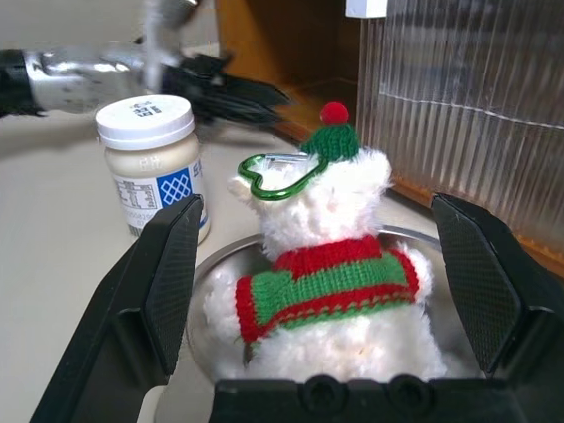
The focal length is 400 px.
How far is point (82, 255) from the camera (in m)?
0.27
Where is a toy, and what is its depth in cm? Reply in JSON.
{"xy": [336, 310], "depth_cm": 15.2}
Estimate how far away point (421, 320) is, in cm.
16.2
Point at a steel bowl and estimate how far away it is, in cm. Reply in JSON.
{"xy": [221, 360], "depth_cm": 17.3}
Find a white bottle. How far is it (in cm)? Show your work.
Location: (152, 154)
Edges: (112, 172), (198, 150)
Apparent size = sqrt((198 - 112)^2 + (172 - 150)^2) = 89 px
Real size ≈ 5.3 cm
Depth = focal length * real size / apparent size = 400 * 5.3 / 89 = 23.8 cm
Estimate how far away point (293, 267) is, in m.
0.17
